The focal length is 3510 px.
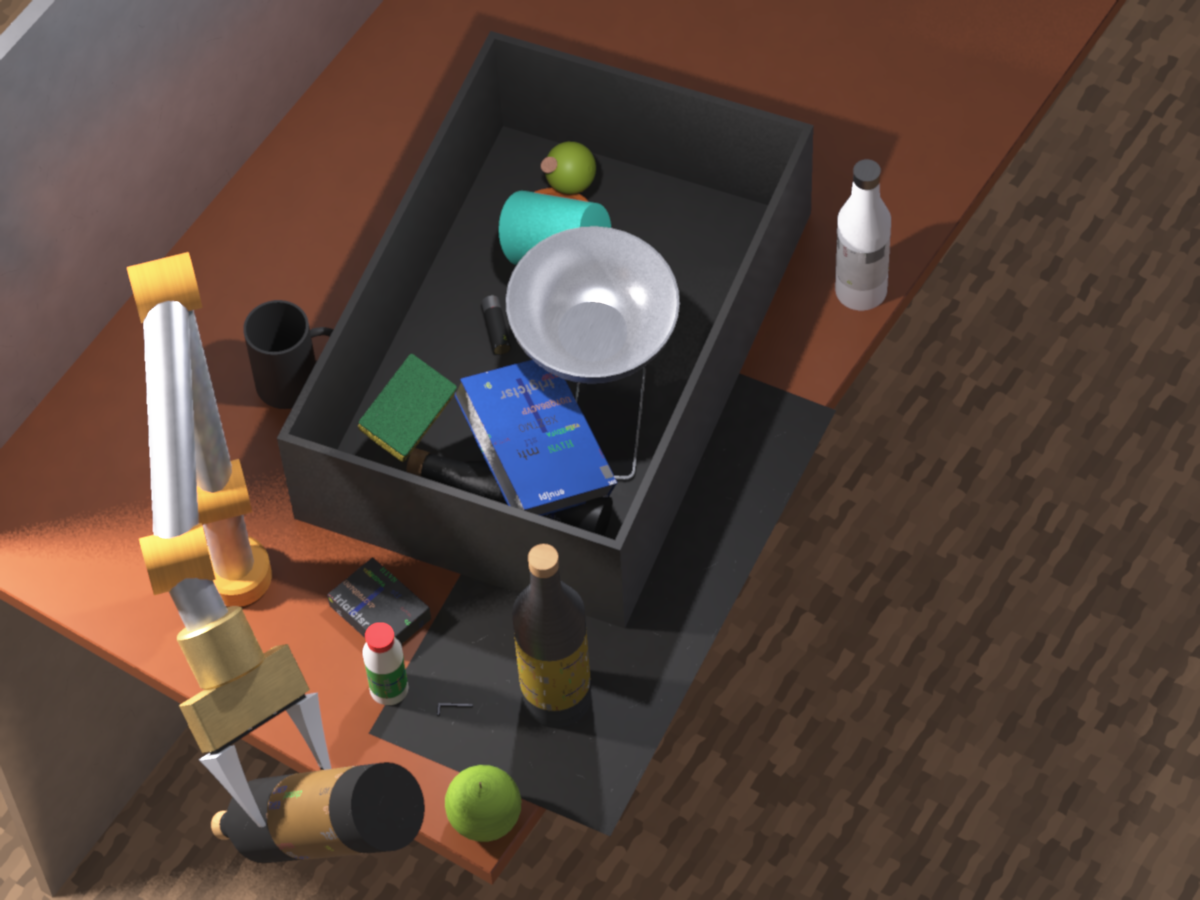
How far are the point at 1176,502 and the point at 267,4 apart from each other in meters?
1.63

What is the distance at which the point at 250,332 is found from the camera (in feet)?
13.04

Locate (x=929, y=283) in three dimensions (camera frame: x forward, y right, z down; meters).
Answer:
(5.206, 0.489, -0.247)

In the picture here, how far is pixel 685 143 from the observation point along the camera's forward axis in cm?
410.8

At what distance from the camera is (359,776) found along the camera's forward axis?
3.44 m

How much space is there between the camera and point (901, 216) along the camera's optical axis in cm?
413.5

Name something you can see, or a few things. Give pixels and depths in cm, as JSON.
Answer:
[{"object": "box", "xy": [378, 602], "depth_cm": 385.1}]

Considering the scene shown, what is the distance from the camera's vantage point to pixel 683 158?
13.564 feet

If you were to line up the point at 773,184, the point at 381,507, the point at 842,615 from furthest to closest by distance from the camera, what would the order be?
the point at 842,615, the point at 773,184, the point at 381,507

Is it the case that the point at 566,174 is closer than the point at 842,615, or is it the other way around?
the point at 566,174

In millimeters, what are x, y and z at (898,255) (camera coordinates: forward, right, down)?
(4106, 350, -228)

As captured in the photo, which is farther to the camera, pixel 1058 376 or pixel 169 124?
pixel 1058 376

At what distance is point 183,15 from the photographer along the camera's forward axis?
3.91 meters

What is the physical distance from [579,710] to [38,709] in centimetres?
93.5

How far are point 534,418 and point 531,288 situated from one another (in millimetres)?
158

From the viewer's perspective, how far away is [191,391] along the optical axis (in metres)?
3.56

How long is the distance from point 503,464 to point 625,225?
1.453 feet

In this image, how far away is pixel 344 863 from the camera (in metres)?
4.74
